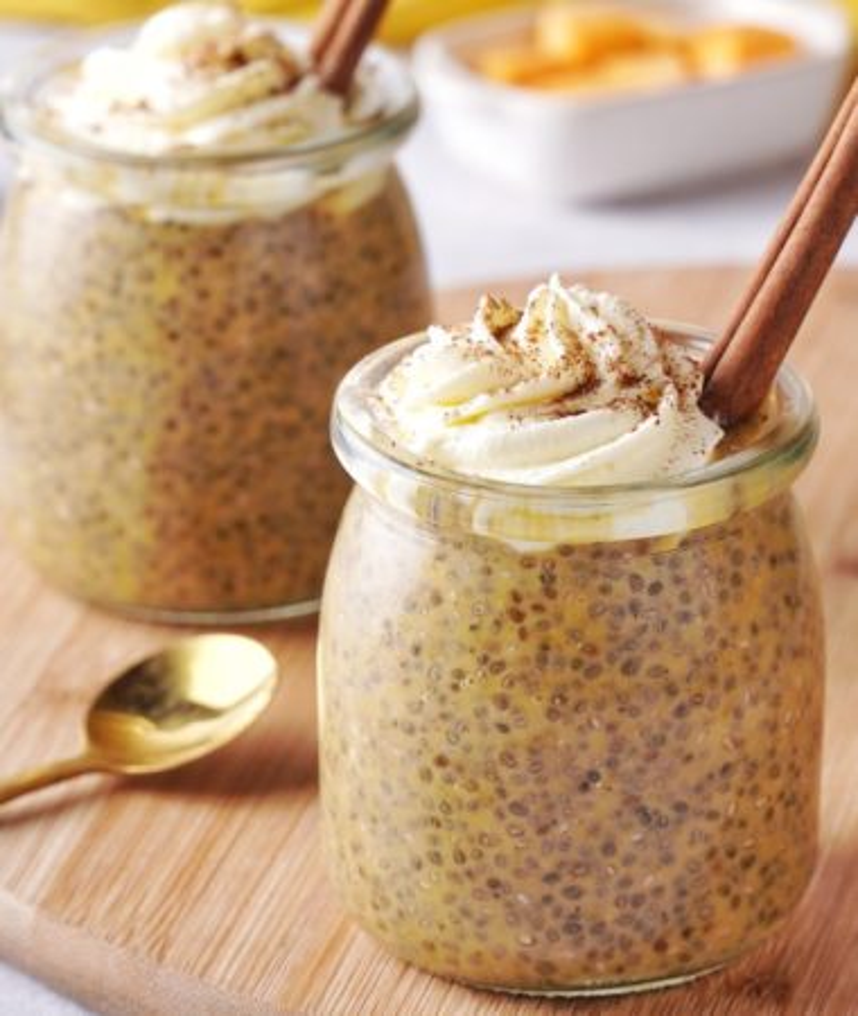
Any idea how far the jar lip near x=739, y=463 is from the curved glass jar near x=572, y=710? Reply in plain English.
Answer: About 40 millimetres, straight-line.
Can I get the width of the curved glass jar near x=572, y=710? Reply in plain English.
Answer: Best guess: 68 millimetres.
I'm curious how long the whipped cream swirl near x=549, y=393 is. Reply in plain English.
Answer: About 46 millimetres, I think.
depth from camera for the curved glass jar near x=572, y=710
Reply in plain English.
Answer: It's 440 millimetres away.
